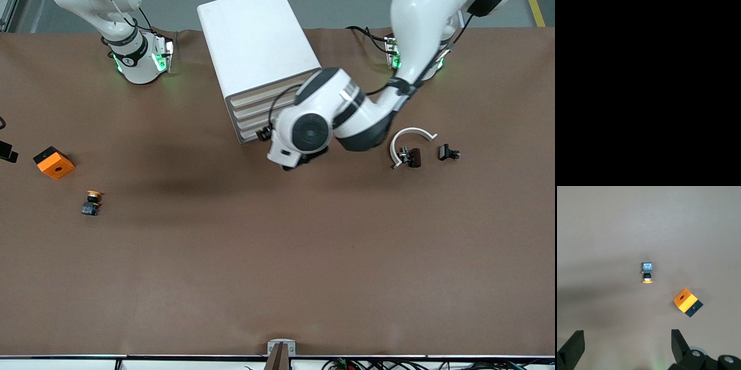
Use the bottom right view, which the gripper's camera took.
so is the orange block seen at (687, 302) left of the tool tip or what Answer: No
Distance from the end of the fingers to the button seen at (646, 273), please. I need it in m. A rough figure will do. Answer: 0.42 metres
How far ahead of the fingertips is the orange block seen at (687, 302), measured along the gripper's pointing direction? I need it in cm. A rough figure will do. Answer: 37 centimetres
